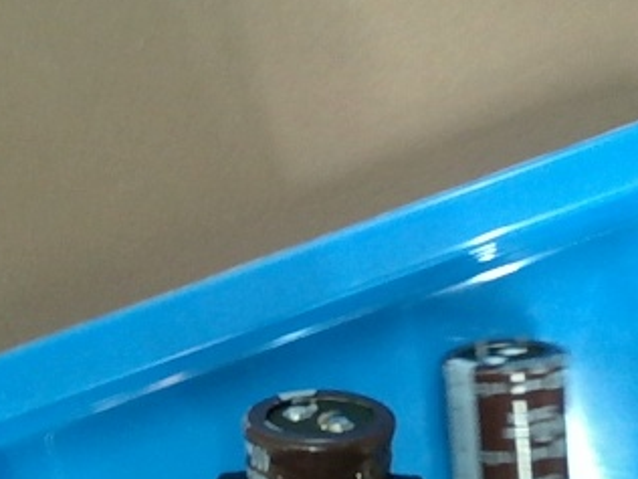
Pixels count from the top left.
So how far away from us is the dark brown capacitor at (317, 457) in this picture in centimeters? Answer: 13.9
So how far away from us is the point at (598, 33) in this picture in centimeters? Answer: 19.6
So how far away from us is the point at (521, 435) in this picture in centimeters? Answer: 17.3
So how far away from us is the point at (552, 168) in this picture in centimeters? Answer: 16.6
So how far away from us is the point at (116, 162) in this picture in centimeters? Answer: 20.6
So how far away from us is the point at (112, 98) in this picture in centimeters? Answer: 20.4
depth from camera for the point at (366, 197)
Report lengths in centimeters. Answer: 20.2
